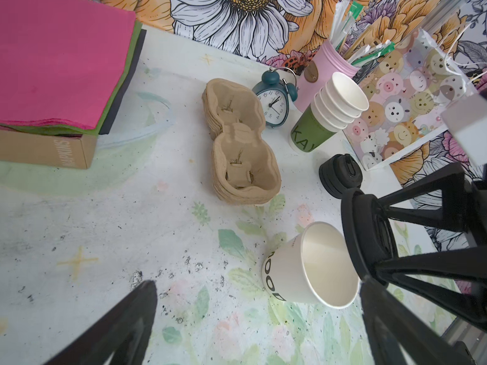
Which border of the frame, right or left, lies nearest the black lid near column 372, row 232?
1: left
2: right
=> 2
To shift a zoomed-in viewing window from the black lid near column 372, row 232 over to the white paper cup near column 291, row 271, would the window move right or left?
1: right
2: left
=> 2
